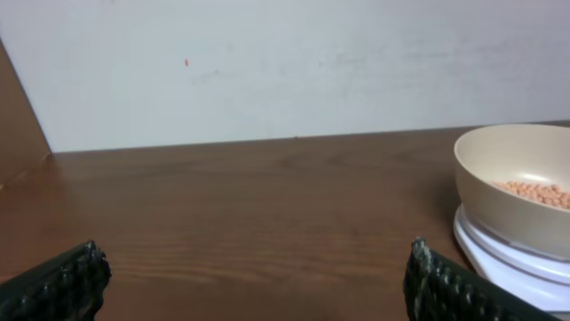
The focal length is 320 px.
Does the bowl at (516, 200) lie closer than 10 cm to the tips of the claw?
no
